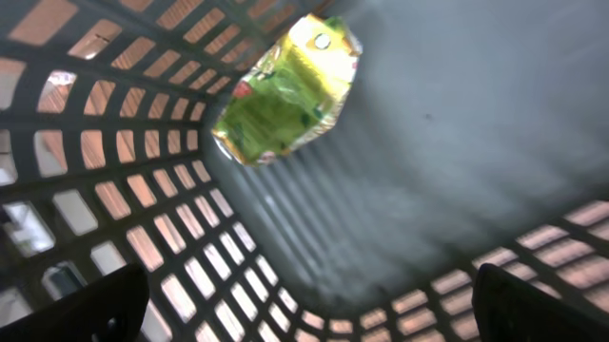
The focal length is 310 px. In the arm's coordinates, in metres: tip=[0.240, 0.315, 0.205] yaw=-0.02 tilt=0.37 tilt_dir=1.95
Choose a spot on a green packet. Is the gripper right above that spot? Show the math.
Green packet: at (282, 110)
Where the gripper would land: (335, 186)
Error right in the image: about -0.039 m
Error up in the image: about 0.062 m
Image right, in the arm's axes = (cos(yaw), sin(yaw)) = (cos(-0.02), sin(-0.02)) = (1.000, -0.020)
Image up, in the arm's axes = (-sin(yaw), cos(yaw)) = (0.020, 1.000)
Move = error right * image right + error up * image up = -0.039 * (1.000, -0.020) + 0.062 * (0.020, 1.000) = (-0.038, 0.063) m
New position = tip + move = (0.240, 0.315) + (-0.038, 0.063) = (0.202, 0.378) m
Length of the move = sqrt((-0.038)^2 + 0.063^2) = 0.074 m
Lined up (within 0.02 m)? 0.074 >= 0.02, so no
